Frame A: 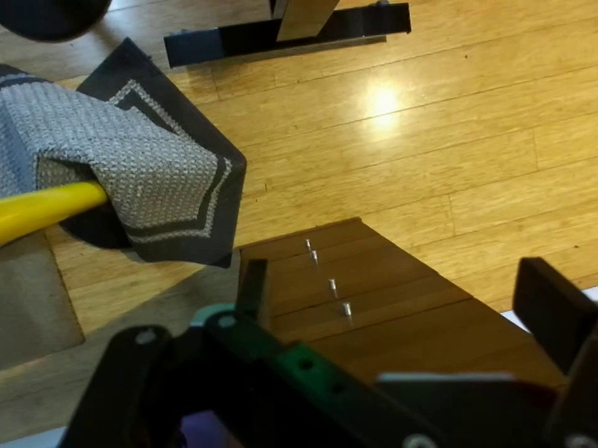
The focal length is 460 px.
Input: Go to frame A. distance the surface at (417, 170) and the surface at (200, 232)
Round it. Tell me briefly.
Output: Close to 67 centimetres.
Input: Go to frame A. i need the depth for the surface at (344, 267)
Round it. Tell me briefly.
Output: 92 centimetres or so.
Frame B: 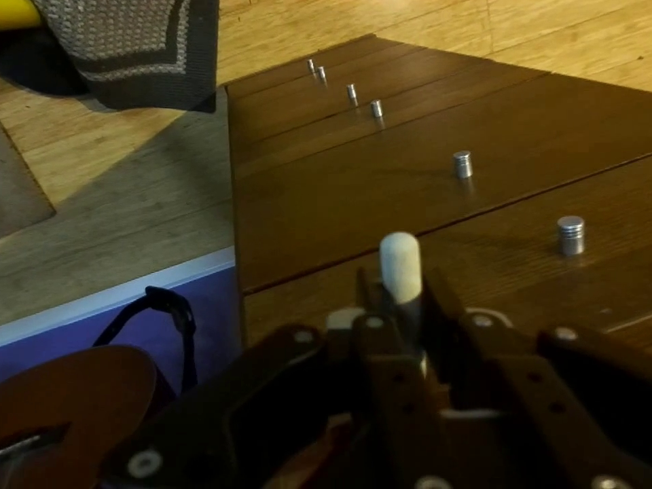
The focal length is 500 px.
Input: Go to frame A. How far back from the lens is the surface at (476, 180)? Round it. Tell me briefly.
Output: The camera is 140 centimetres from the surface at (476, 180).
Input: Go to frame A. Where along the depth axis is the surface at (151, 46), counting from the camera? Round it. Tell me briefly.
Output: The camera is 124 centimetres from the surface at (151, 46).
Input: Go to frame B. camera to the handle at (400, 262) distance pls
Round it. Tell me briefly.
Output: It's 15 centimetres away.
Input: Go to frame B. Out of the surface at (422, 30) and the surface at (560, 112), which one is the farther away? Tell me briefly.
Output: The surface at (422, 30) lies farther out.
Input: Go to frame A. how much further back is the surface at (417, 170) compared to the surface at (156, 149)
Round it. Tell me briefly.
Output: That's about 27 centimetres.
